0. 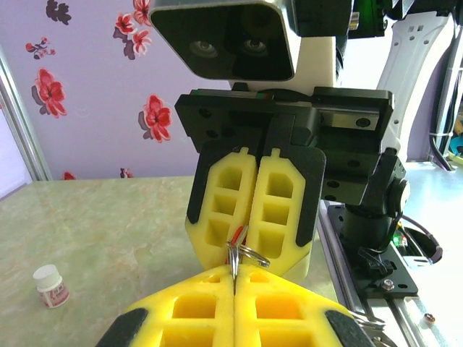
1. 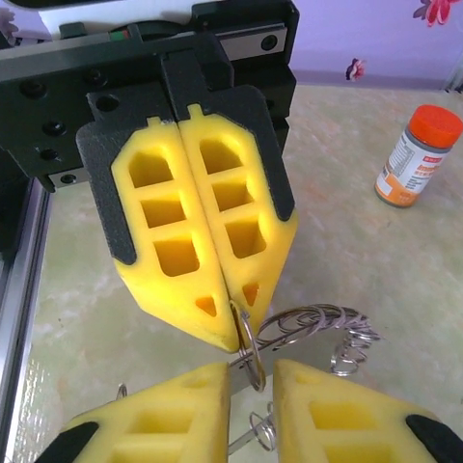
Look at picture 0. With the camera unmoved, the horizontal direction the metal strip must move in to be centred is right.
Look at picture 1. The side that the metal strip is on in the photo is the right.
